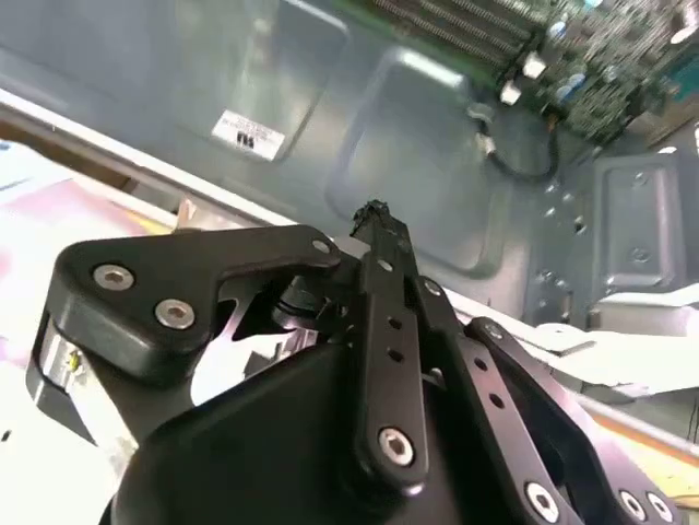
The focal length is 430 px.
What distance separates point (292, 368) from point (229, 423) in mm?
18

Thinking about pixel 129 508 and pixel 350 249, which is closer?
pixel 129 508

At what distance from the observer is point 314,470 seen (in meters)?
0.063

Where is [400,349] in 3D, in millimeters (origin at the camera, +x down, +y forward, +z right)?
(18, 86, 10)

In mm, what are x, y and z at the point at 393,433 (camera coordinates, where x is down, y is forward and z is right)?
(27, 67, 7)

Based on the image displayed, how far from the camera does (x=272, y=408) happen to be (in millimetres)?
70

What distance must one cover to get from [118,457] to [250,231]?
2.15 inches

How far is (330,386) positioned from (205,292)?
2.9 centimetres

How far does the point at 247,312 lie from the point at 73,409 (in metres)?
0.041

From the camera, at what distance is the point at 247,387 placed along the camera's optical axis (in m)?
0.072

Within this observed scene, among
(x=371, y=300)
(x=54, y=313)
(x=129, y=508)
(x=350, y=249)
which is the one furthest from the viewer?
(x=350, y=249)

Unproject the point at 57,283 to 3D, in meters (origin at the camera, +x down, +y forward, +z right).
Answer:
(0.004, 0.069, -0.047)

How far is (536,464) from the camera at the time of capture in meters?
0.073

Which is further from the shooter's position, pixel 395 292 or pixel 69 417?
pixel 395 292

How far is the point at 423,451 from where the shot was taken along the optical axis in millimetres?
66

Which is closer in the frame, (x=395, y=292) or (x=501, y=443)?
(x=501, y=443)

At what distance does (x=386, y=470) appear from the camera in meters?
0.060

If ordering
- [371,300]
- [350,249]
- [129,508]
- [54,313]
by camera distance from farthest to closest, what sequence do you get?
[350,249], [371,300], [54,313], [129,508]

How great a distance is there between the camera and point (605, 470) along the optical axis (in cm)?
8.4

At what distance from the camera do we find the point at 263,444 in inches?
2.50

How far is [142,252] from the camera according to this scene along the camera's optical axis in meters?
0.082

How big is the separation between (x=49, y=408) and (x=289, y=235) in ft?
0.204
